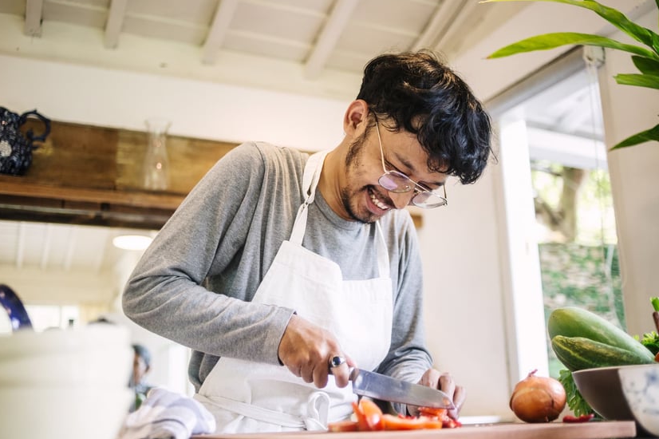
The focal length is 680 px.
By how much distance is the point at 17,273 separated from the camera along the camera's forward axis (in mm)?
3129

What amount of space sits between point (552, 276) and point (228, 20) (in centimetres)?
256

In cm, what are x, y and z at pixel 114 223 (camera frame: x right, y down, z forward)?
(-98, 2, 311)

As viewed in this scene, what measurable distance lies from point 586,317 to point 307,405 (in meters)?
0.63

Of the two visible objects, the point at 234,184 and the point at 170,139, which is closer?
the point at 234,184

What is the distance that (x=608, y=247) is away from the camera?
94.2 inches

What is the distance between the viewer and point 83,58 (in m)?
3.17

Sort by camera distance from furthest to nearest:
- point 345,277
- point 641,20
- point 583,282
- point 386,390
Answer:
point 583,282 → point 641,20 → point 345,277 → point 386,390

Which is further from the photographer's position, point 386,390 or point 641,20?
point 641,20

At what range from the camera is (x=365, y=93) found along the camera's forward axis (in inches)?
67.2

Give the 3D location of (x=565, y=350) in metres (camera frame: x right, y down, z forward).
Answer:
(0.46, 0.25, 1.31)

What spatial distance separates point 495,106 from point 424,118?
62.1 inches

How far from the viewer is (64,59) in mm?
3131

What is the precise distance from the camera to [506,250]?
2.96 metres

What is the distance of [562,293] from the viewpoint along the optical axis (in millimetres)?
4351

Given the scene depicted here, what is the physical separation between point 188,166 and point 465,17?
4.92 feet

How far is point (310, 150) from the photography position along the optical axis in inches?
138

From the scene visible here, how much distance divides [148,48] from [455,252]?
1787 mm

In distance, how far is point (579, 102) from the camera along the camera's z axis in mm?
3546

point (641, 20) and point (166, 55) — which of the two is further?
point (166, 55)

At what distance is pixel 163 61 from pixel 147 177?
624 millimetres

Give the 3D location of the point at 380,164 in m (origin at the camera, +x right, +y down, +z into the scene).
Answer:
(0.12, -0.13, 1.62)

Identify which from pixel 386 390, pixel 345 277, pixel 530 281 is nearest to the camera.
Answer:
pixel 386 390
